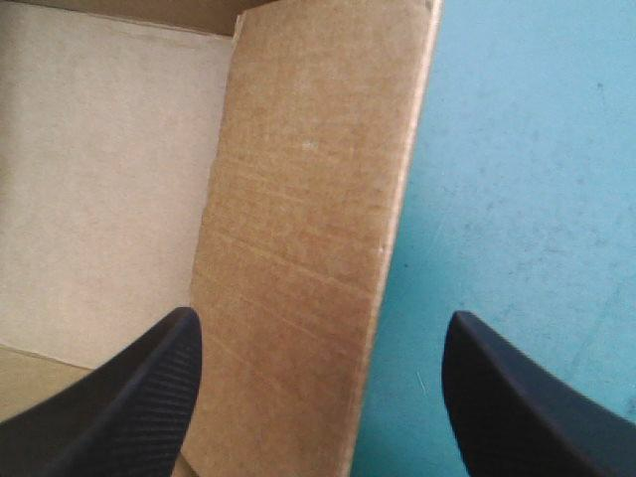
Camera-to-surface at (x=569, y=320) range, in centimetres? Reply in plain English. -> Its depth is about 22.9 cm.
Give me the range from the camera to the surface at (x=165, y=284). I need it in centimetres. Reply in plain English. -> Close to 25.2 cm.
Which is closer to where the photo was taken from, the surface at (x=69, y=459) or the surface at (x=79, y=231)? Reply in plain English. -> The surface at (x=69, y=459) is nearer.
